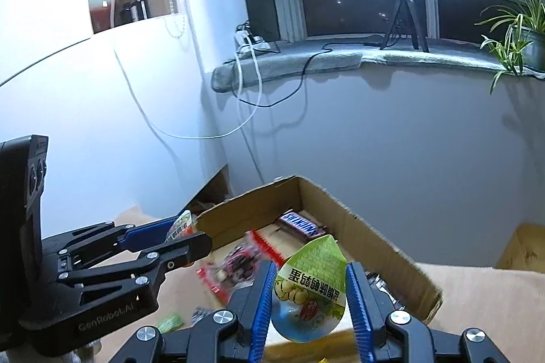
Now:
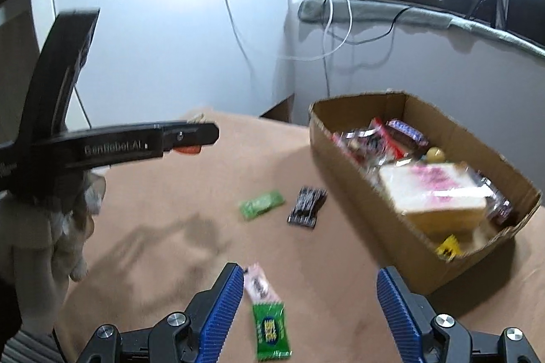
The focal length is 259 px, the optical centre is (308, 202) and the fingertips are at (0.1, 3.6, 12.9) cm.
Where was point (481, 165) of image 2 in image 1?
[374, 261]
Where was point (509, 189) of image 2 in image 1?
[408, 286]
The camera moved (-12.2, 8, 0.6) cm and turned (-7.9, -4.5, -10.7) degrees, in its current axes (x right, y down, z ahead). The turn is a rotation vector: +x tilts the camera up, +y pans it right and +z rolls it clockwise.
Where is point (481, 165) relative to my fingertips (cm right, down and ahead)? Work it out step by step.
Same point in image 1: (374, 261)
Lens distortion: too large to triangulate
Depth ≈ 25.6 cm
Right of the camera ≈ 20.6 cm
Down from the camera ≈ -4.4 cm
Offset = (right, down, depth) - fingertips = (20.6, -4.4, 25.6) - (0.1, 3.6, 12.9) = (20.5, -8.0, 12.7) cm
Would the fingertips close on that exact spot? no
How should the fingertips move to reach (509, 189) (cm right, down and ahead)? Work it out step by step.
Same point in image 1: (408, 286)
Lens distortion: too large to triangulate
Depth ≈ 22.3 cm
Right of the camera ≈ 22.3 cm
Down from the camera ≈ -1.5 cm
Offset = (right, down, depth) - fingertips = (22.3, -1.5, 22.3) - (0.1, 3.6, 12.9) = (22.2, -5.1, 9.4) cm
Would the fingertips close on that exact spot? no
